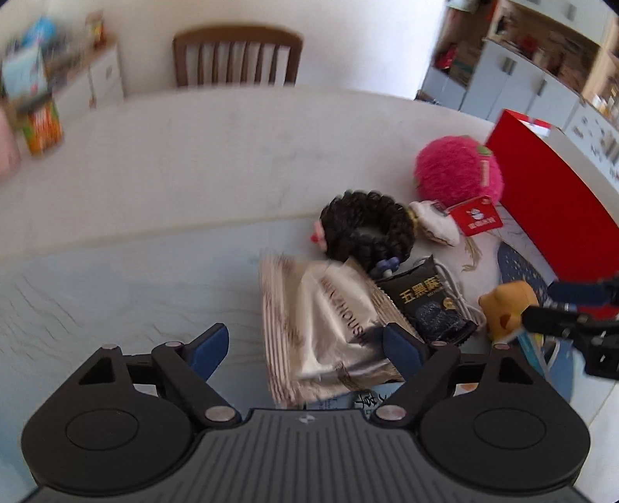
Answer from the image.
Okay, the point at (490, 104) versus the point at (252, 39): which one's closer to the camera?
Answer: The point at (252, 39).
In this picture, how far from the camera is the point at (136, 131) (cm)?
Answer: 30.3 centimeters.
Distance between the point at (136, 131) and the point at (252, 39) please
[cm]
Answer: 71.3 centimeters.
Need depth of the point at (127, 258) from the camera. [cm]
Answer: 19.6 centimeters.
Need the farther of the point at (287, 134) and the point at (280, 32) from the camera.
Answer: The point at (280, 32).
distance from the point at (127, 258) to the point at (375, 86) (cm)?
Answer: 128.0 centimeters.
Distance of the point at (375, 86) from the lens (cm)?
Answer: 114.0 centimeters.
